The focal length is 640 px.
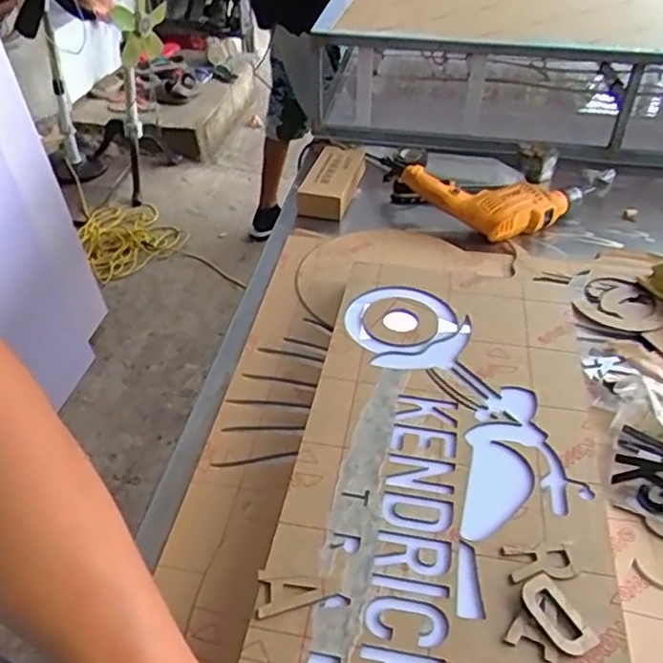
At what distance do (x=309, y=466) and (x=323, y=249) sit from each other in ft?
1.544

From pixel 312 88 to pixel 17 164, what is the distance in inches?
36.29

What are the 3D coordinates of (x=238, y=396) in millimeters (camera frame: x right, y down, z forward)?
(-114, 80, 786)

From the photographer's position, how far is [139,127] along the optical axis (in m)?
2.642

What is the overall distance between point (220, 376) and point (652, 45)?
1.470 m

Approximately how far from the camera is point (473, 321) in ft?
2.765

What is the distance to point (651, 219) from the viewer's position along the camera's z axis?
1.177 meters

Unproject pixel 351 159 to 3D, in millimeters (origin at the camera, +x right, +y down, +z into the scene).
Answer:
(37, -329, 1220)

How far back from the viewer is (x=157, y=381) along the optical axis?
73.09 inches

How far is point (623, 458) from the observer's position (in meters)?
0.696

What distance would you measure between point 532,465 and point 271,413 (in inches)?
11.88

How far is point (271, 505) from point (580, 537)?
0.986 ft

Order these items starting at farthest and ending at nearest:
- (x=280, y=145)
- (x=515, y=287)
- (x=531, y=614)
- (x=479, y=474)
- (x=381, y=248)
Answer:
(x=280, y=145) → (x=381, y=248) → (x=515, y=287) → (x=479, y=474) → (x=531, y=614)

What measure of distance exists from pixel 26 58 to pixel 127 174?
55.8 cm

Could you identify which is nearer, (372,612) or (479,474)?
(372,612)

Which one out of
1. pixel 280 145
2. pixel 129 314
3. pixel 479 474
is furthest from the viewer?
pixel 280 145

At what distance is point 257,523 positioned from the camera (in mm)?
647

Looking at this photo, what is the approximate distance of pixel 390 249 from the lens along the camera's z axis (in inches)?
39.68

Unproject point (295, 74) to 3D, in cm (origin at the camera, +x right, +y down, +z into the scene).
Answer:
(-11.6, -82.7, 206.4)

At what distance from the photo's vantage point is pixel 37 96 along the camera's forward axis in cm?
255.5

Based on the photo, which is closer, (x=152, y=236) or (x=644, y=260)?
(x=644, y=260)

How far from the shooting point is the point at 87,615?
0.321 m

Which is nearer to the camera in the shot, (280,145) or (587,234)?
(587,234)
